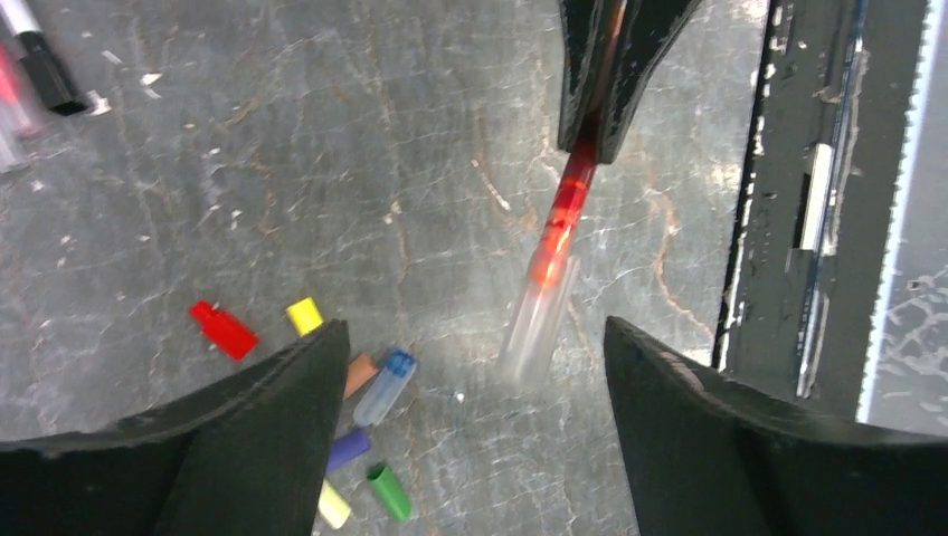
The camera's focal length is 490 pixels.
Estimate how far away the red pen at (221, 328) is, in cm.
23.1
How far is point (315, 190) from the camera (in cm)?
24.6
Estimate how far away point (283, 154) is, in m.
0.24
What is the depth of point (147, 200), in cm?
23.0
